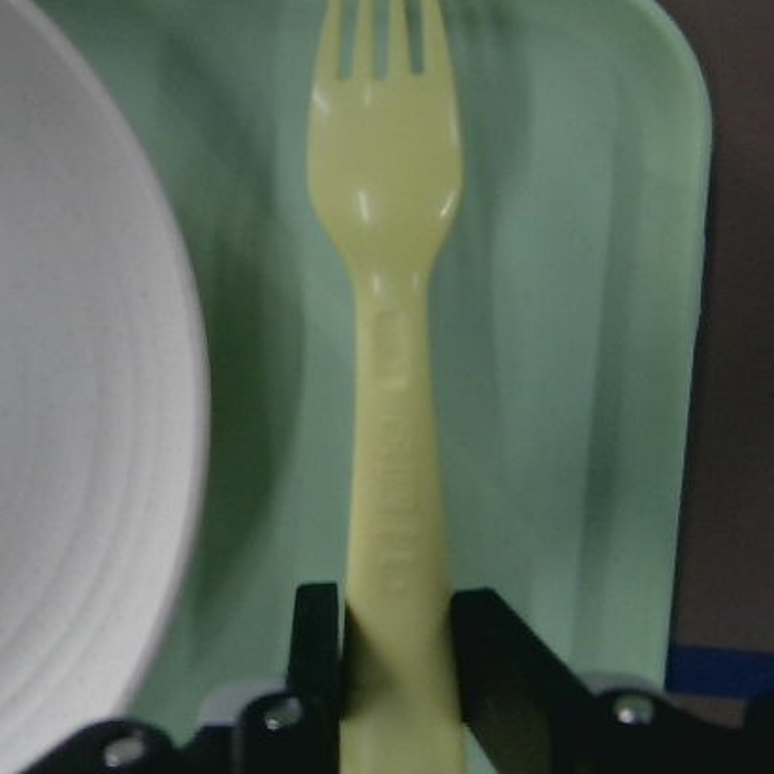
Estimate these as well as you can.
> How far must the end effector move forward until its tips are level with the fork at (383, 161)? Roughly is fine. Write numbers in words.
Two centimetres
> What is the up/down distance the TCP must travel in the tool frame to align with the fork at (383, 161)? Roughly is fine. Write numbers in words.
Nine centimetres up
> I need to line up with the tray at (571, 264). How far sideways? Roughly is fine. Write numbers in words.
Four centimetres to the right
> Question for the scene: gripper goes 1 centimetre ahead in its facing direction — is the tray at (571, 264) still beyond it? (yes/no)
Yes
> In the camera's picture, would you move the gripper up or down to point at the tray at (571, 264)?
Up
